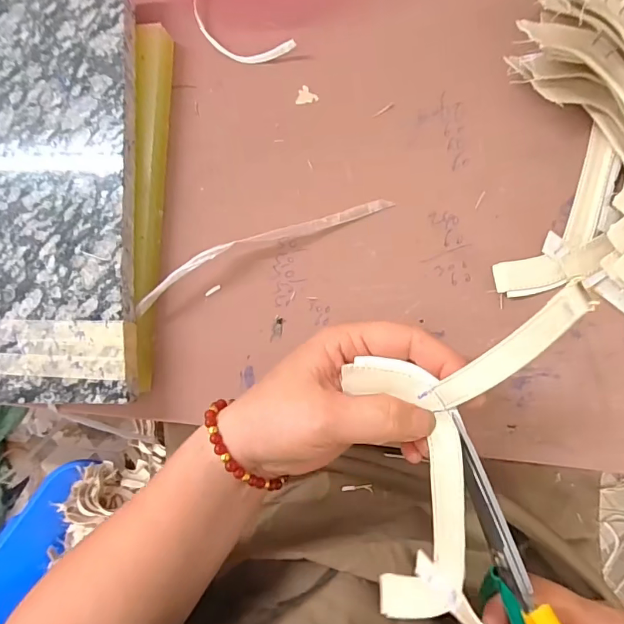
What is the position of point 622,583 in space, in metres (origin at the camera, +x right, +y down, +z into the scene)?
(0.605, 0.528, 0.876)

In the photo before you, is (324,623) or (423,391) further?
(324,623)

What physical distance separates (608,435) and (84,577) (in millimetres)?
315

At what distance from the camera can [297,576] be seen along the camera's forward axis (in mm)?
318

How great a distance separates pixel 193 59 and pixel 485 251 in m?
0.248

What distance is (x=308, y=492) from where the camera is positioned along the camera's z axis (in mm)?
354

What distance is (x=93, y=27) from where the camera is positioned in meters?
0.302

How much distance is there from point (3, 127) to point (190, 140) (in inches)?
4.94

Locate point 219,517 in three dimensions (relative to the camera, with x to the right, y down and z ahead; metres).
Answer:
(-0.050, 0.111, 0.243)

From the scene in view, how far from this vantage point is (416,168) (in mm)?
302

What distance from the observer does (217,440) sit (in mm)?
231

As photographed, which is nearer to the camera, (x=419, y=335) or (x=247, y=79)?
(x=419, y=335)

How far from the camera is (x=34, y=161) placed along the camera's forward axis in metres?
0.306

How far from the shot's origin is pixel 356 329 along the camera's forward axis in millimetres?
226

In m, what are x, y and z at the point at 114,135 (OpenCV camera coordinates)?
(-0.131, -0.117, 0.298)

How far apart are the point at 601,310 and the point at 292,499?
0.255 meters

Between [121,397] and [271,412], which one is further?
[121,397]

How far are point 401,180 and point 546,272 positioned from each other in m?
0.109

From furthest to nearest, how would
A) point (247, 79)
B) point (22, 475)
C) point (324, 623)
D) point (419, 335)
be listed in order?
point (22, 475) > point (247, 79) > point (324, 623) > point (419, 335)

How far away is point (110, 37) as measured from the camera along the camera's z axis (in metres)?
0.299

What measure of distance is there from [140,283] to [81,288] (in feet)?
0.123

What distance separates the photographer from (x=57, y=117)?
30.6cm

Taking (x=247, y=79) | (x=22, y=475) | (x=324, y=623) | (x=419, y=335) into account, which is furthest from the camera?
(x=22, y=475)
